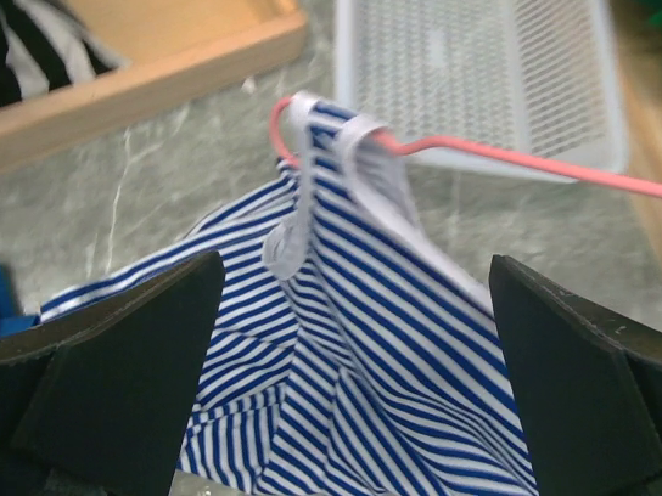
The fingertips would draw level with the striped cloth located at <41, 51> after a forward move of 23 cm.
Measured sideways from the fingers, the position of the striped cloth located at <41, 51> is 25 cm to the left.
